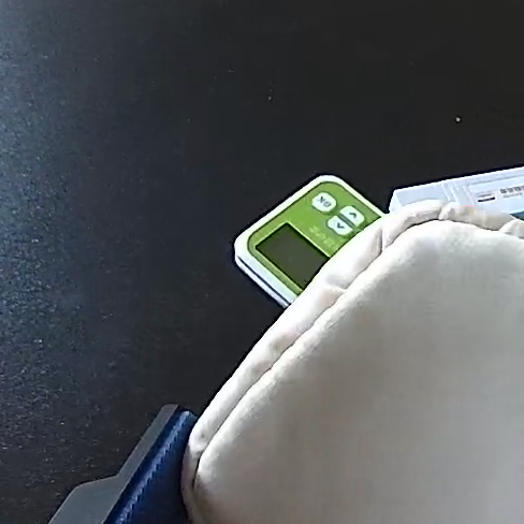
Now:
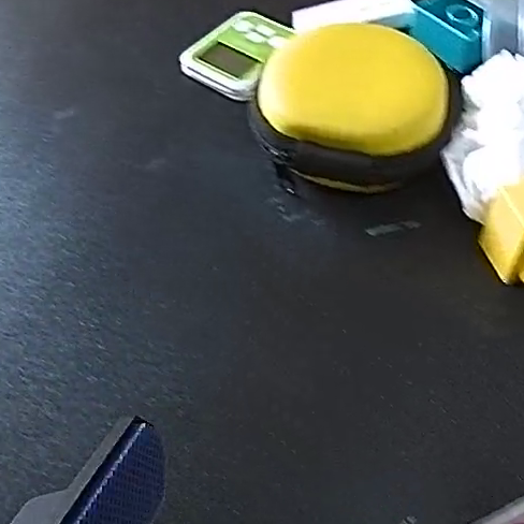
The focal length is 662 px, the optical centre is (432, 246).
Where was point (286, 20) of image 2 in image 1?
[380, 200]
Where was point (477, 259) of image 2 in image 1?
out of view
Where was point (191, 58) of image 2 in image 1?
[247, 247]
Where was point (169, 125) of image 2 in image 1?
[210, 352]
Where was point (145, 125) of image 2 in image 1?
[177, 346]
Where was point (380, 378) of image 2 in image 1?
out of view
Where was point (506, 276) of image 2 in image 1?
out of view
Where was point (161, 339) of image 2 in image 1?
out of view
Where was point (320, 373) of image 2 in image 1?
out of view
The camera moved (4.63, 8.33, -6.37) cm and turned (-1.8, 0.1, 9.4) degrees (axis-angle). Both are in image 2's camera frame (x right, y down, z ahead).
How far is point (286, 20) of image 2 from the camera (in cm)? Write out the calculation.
In image 1: (380, 200)
Lens distortion: too large to triangulate
Depth by eye ≈ 29.6 cm
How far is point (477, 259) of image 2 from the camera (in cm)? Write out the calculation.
In image 1: out of view, so can't triangulate
Depth by eye ≈ 23.1 cm
